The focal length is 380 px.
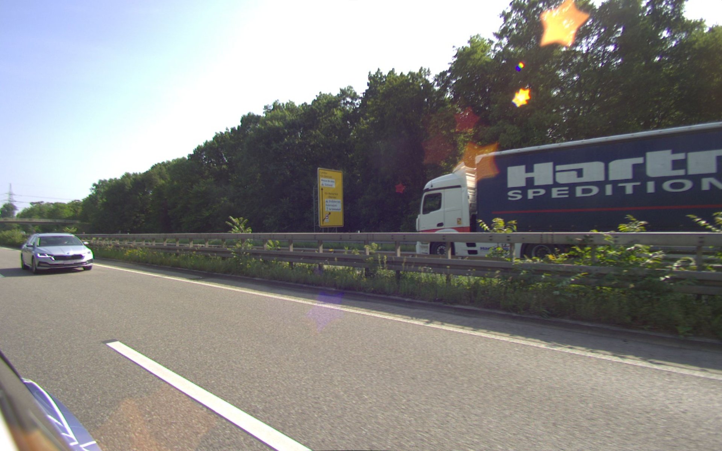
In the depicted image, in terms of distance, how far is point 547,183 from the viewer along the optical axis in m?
12.4

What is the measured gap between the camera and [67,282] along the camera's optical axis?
11.5 m

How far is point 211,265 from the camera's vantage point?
12.4 m

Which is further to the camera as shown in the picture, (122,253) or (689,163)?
(122,253)

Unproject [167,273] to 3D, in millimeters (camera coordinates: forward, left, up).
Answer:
(13752, 6879, -1747)

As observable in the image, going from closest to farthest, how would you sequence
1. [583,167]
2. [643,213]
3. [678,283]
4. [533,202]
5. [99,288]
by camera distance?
[678,283] → [99,288] → [643,213] → [583,167] → [533,202]

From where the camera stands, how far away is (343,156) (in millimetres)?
63479

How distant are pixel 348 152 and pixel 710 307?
197 ft

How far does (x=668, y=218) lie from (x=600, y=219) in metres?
1.59

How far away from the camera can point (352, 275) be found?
8760 millimetres

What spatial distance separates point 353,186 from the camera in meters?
49.2

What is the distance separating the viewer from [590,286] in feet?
19.0

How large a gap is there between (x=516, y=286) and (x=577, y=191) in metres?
7.13

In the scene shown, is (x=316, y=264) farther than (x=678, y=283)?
Yes

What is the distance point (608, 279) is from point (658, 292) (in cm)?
62

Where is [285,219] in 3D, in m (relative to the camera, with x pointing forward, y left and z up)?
(62.62, 11.69, 0.78)

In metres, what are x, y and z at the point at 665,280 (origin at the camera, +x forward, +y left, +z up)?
(5.16, -4.27, -0.75)

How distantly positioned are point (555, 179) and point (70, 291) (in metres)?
14.4

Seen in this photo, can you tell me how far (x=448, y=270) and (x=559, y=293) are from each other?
6.96 ft

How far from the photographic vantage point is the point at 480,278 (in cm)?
802

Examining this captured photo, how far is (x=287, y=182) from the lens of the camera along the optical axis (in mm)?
73002

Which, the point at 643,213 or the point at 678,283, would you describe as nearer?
the point at 678,283

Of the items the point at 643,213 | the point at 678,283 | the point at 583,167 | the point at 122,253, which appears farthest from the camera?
the point at 122,253
